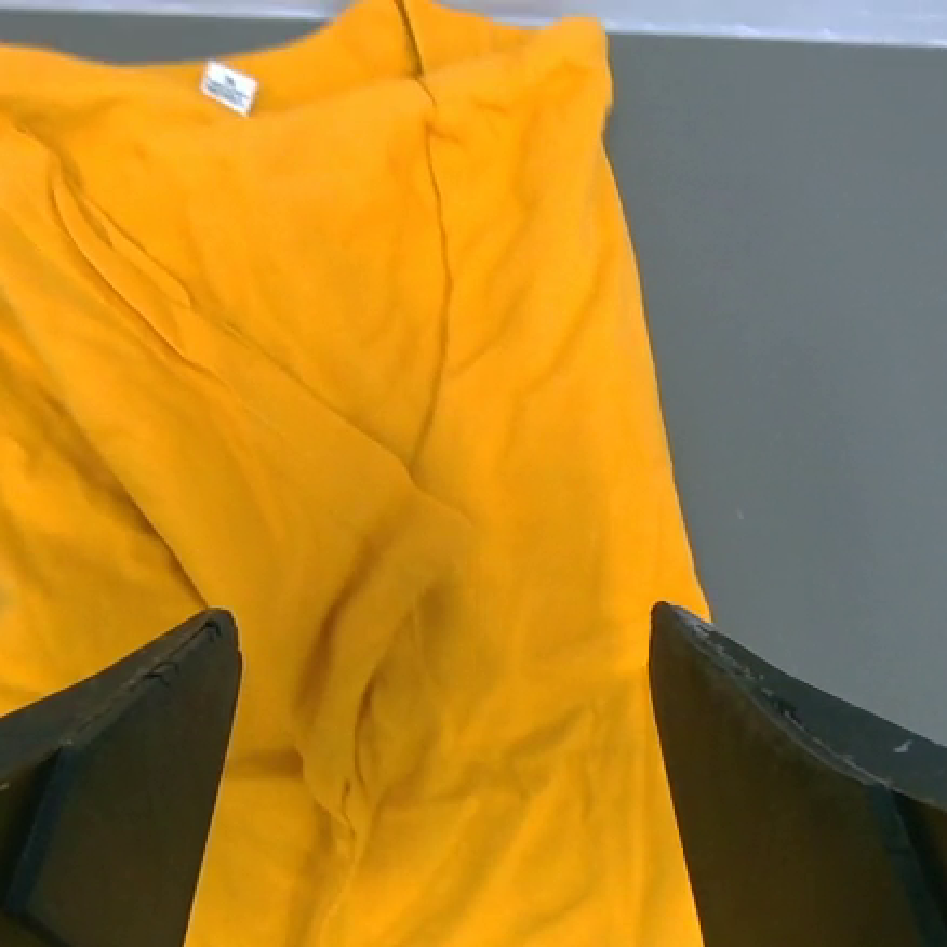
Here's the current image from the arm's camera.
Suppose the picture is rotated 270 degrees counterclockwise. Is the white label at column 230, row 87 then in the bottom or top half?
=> top
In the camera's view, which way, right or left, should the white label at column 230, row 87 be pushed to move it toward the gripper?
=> right
